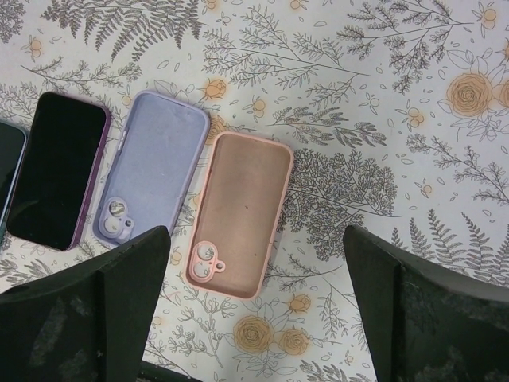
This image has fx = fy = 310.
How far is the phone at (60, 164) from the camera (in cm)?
30.2
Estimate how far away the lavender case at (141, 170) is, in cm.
31.0
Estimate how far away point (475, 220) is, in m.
0.287
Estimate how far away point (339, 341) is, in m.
0.301
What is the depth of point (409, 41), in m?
0.281
